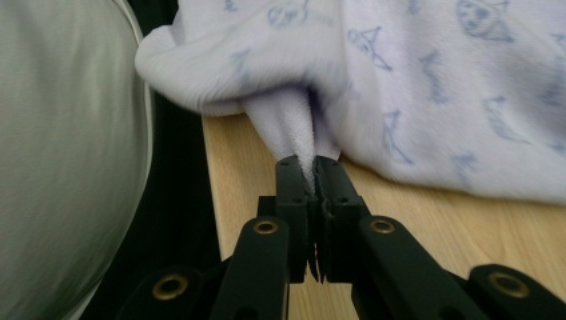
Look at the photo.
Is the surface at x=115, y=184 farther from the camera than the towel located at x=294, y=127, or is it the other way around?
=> The surface at x=115, y=184.
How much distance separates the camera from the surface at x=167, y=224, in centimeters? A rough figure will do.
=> 19 cm.
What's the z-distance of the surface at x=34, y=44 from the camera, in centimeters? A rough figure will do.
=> 14 cm.
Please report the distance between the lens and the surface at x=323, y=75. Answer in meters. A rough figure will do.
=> 0.11 m.
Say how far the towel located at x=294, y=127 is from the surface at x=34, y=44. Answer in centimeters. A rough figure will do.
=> 13 cm.
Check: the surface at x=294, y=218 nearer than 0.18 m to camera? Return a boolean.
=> True
